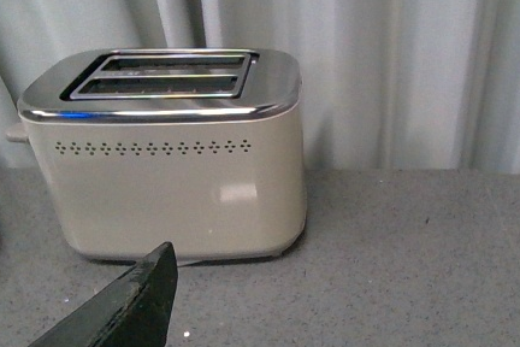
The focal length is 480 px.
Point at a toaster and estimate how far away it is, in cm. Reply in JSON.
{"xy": [161, 145], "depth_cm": 40.7}
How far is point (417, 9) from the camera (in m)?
0.566
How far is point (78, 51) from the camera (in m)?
0.561
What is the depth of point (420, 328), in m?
0.419
